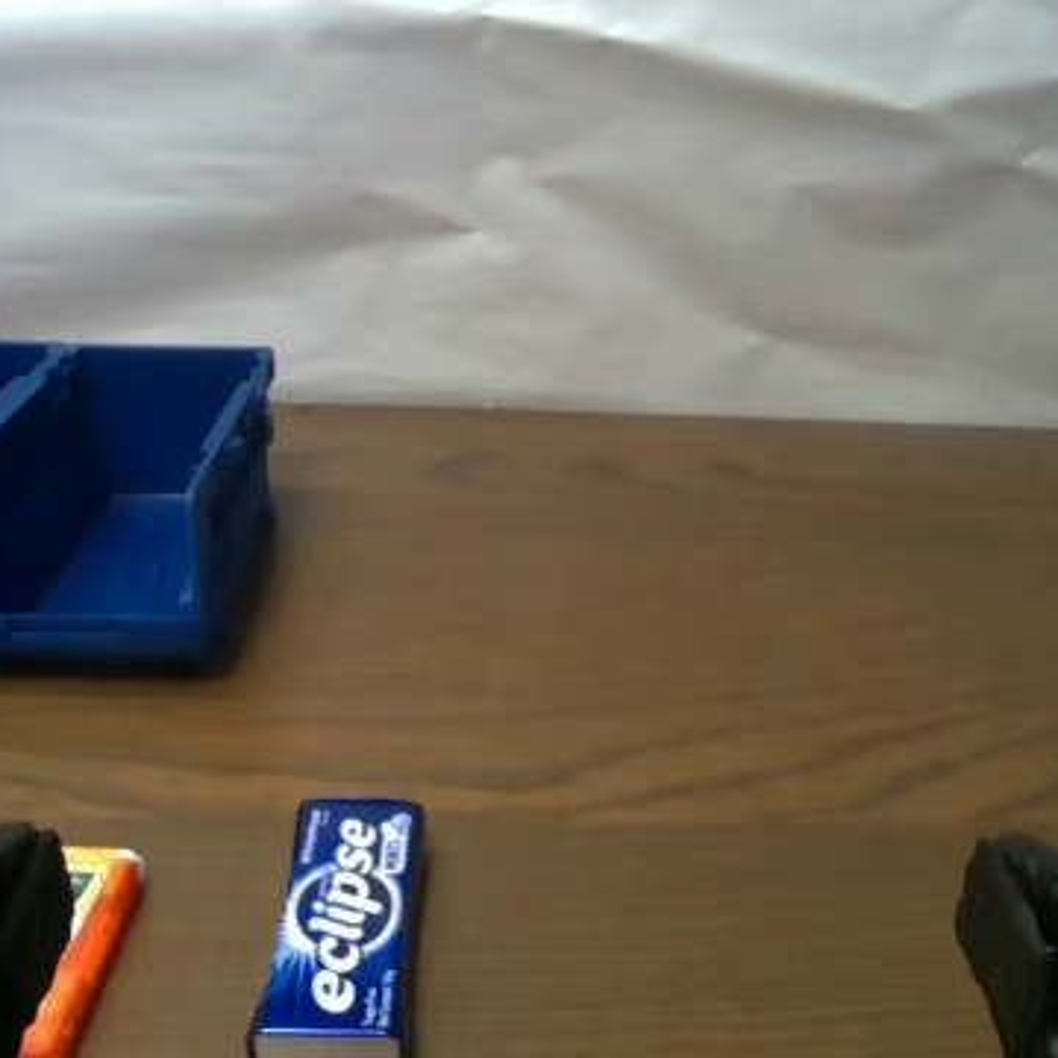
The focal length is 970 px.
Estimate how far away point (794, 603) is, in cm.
44.5
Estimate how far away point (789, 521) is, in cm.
51.1
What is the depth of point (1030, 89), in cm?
52.3
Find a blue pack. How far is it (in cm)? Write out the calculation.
Position in the image: (336, 997)
Edges: (279, 924), (414, 934)
Apparent size = sqrt((414 - 279)^2 + (934 - 924)^2) = 135 px
Physical size: about 3.6 cm
Depth = focal length * physical size / apparent size = 970 * 3.6 / 135 = 25.9 cm
